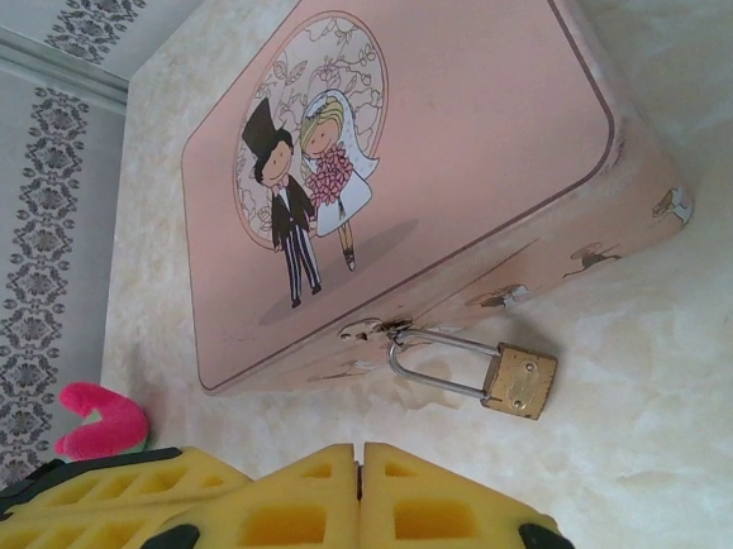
Prompt: Point x=627, y=270 — depth?
A) 0.40 m B) 0.21 m
Response: B

Prompt: How far are the padlock located at x=519, y=381 and point x=29, y=281 from each other?
A) 0.66 m B) 0.38 m
Response: A

Prompt: Checking: how far is point x=204, y=209 from my camera right now?
A) 0.07 m B) 0.31 m C) 0.14 m D) 0.66 m
Response: B

Prompt: How far off is the padlock located at x=519, y=381 from whoever took this picture?
A) 0.06 m B) 0.22 m C) 0.12 m
Response: B

Prompt: I'm checking: point x=222, y=218 further than 0.5 m from the camera?
A) No B) Yes
Response: A

Prompt: In this picture, how far from the camera is point x=263, y=472?
A) 0.58 m B) 0.23 m C) 0.14 m D) 0.36 m
Response: D

Prompt: What is the distance between the camera and point x=574, y=390?
A) 0.39 m B) 0.13 m C) 0.22 m D) 0.68 m
Response: C

